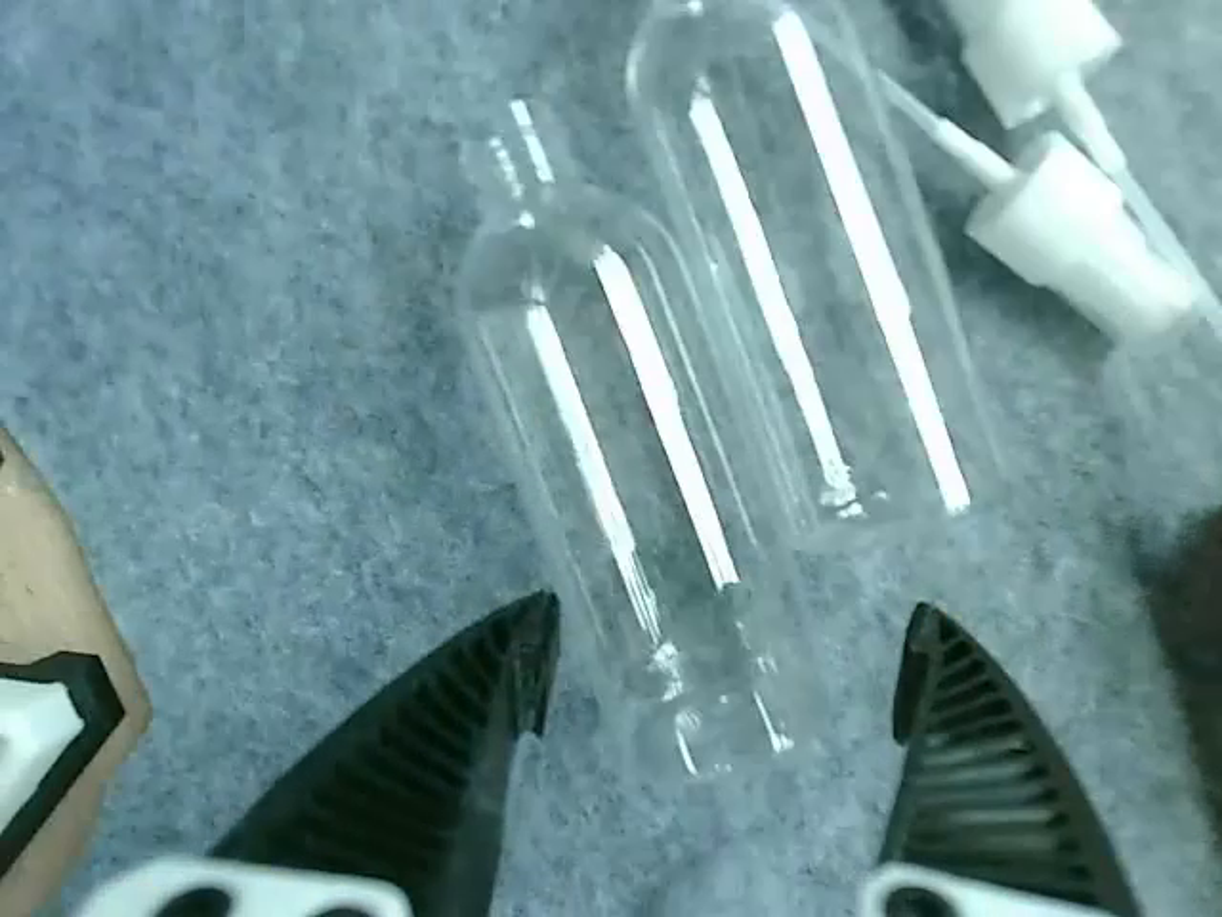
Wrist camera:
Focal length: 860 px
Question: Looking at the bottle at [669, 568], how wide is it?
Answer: 4.4 cm.

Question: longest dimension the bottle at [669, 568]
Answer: 14.0 cm.

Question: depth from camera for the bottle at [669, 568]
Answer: 17.3 cm.

